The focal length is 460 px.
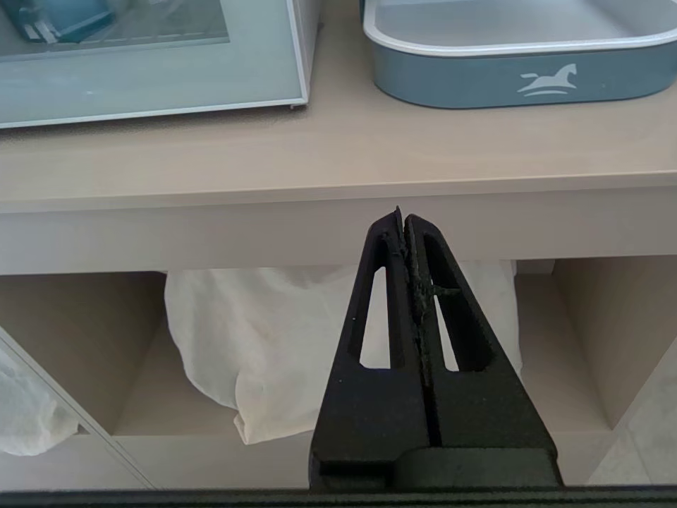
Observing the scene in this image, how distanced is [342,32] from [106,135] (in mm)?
337

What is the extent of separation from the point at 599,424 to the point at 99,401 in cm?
79.1

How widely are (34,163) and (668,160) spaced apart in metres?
0.57

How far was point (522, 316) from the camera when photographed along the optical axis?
85.0cm

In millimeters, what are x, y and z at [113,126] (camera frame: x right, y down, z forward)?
(-236, -134, 496)

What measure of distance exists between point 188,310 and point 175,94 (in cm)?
31.7

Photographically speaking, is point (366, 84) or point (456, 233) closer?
point (456, 233)

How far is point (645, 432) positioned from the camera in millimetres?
1052

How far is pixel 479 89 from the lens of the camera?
17.27 inches

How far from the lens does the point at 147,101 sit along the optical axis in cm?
46.5

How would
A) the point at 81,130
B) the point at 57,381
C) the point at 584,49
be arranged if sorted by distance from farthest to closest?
the point at 57,381
the point at 81,130
the point at 584,49

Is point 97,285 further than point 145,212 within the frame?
Yes

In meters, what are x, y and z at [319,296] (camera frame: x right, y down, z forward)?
(-0.027, 0.058, 0.638)

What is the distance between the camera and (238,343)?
2.315 ft

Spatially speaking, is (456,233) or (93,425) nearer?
(456,233)

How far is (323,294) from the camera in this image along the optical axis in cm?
63.6

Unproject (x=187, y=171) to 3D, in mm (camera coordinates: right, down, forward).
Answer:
(-134, -74, 420)

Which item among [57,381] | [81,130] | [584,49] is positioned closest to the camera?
[584,49]

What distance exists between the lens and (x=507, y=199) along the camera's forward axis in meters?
0.38

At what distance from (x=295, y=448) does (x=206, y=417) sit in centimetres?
15.5

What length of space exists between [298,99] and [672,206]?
1.172 ft

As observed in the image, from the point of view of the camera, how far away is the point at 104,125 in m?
0.50

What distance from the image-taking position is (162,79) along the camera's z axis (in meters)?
0.45
